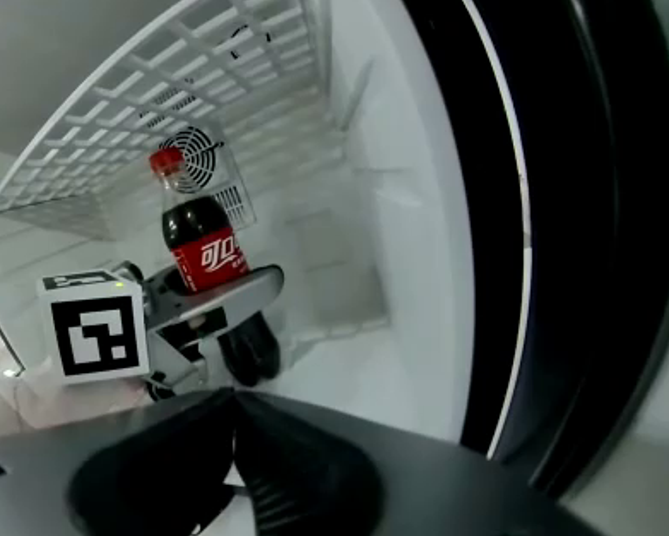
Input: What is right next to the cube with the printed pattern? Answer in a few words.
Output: A grey and black gripper-like device
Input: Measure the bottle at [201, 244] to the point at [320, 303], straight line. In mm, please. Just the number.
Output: 170
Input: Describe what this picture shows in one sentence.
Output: A wrist-camera view looks into a white fridge-like interior with a white wire rack, where a bottle of dark drink with a red cap and red label stands by a grey gripper-like device that has a marker cube attached.
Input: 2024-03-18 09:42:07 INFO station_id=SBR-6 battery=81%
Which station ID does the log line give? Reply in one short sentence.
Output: The station ID is SBR-6.
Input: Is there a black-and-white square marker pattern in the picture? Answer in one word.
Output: Yes
